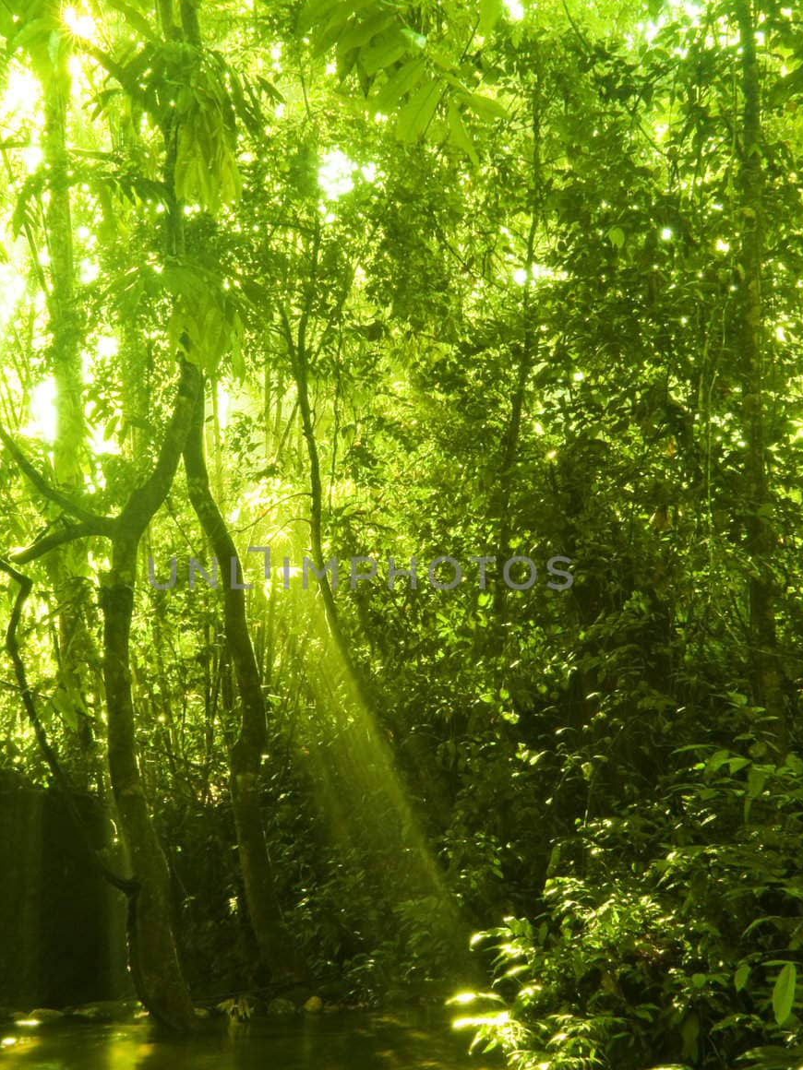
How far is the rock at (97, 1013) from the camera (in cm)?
713.7
